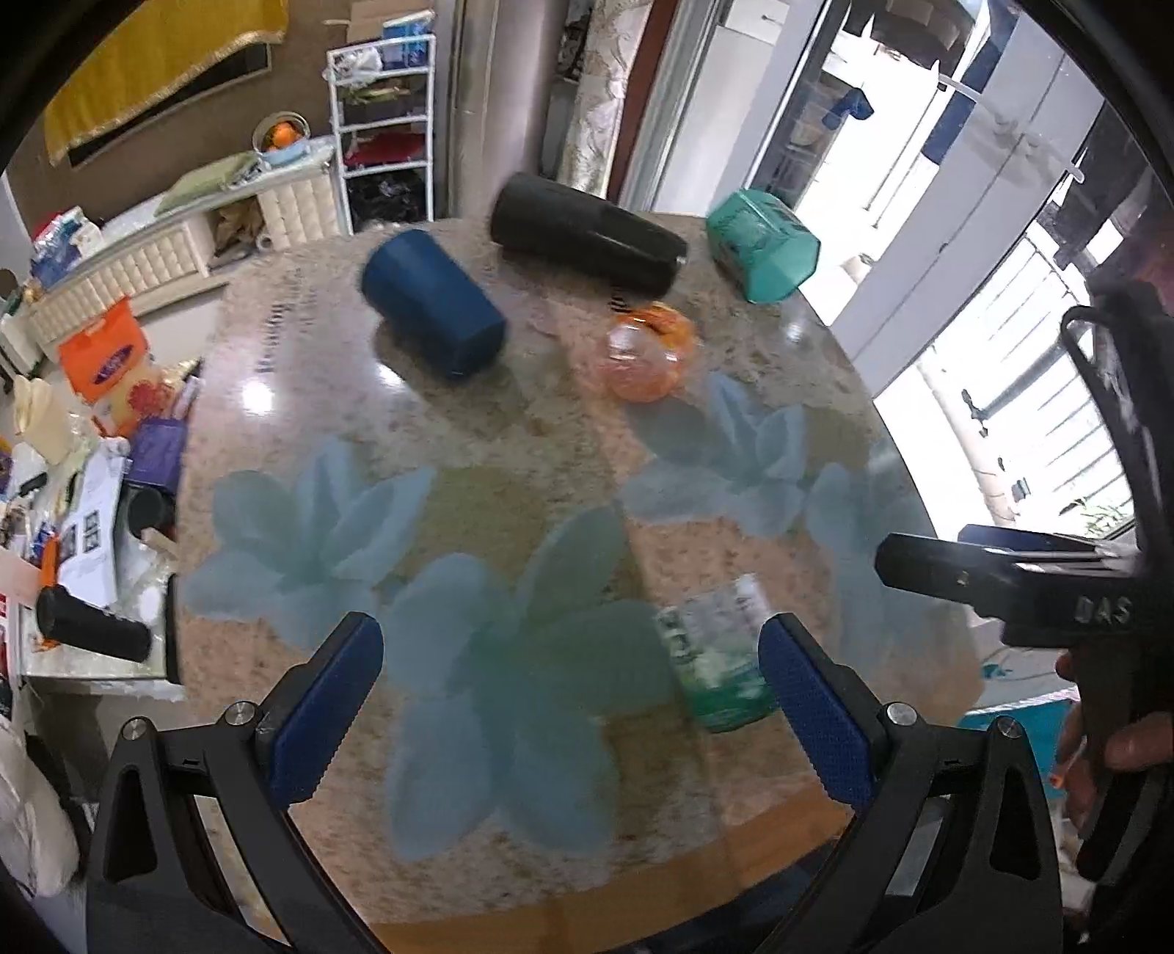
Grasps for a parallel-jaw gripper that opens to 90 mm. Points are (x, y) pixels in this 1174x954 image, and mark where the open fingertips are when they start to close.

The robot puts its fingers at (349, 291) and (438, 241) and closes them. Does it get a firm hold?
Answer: No

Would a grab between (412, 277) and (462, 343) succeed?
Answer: No

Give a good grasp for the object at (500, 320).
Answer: [[381, 329], [472, 271]]

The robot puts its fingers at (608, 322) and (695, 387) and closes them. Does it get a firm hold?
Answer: Yes

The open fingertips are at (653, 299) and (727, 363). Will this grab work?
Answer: No

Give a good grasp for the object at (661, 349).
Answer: [[598, 327], [699, 373]]

